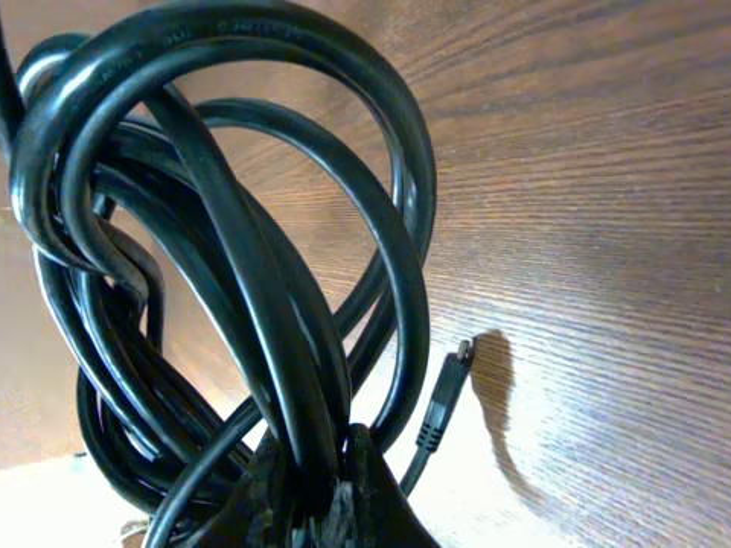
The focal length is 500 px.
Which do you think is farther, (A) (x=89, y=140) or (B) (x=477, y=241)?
(B) (x=477, y=241)

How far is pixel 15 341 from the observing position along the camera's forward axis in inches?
27.83

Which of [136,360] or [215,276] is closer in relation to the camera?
[215,276]

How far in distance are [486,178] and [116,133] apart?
0.455ft

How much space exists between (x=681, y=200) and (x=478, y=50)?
0.09 meters

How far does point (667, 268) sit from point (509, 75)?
8.3 cm

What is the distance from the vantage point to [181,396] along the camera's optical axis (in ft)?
0.37

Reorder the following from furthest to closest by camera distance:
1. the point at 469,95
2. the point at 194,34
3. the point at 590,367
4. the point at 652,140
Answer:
the point at 469,95, the point at 590,367, the point at 652,140, the point at 194,34

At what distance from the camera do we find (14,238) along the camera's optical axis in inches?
27.41

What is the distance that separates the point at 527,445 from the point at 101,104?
0.17 metres

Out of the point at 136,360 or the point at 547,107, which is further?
the point at 547,107

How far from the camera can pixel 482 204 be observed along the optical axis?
189 mm

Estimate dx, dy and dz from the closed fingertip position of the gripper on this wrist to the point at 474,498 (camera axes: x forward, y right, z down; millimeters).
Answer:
(110, 51, 57)

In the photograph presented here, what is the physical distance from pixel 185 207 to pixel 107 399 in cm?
5.3

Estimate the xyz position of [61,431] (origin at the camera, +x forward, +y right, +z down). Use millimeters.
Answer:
(750, -484, 252)

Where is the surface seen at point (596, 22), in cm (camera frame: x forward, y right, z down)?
(14.7, 6.7, -7.3)

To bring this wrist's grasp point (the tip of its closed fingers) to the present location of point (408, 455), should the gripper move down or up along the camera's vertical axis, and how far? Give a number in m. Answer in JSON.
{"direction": "down", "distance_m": 0.052}

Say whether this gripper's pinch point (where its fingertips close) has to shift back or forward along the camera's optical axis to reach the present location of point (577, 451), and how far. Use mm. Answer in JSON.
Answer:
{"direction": "forward", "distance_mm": 69}

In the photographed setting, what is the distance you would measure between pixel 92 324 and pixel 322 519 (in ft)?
0.20

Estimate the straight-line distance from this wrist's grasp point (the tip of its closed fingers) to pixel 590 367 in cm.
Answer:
9.9

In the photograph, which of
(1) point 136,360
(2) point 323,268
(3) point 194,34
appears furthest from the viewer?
(2) point 323,268

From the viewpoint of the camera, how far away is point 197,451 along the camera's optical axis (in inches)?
4.29

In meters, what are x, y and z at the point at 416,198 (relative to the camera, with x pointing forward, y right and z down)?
(0.101, 0.010, -0.015)

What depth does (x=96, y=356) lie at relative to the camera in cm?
10.4

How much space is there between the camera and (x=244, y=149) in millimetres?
404

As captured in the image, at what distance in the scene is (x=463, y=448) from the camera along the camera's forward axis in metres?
0.21

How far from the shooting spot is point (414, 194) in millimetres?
100
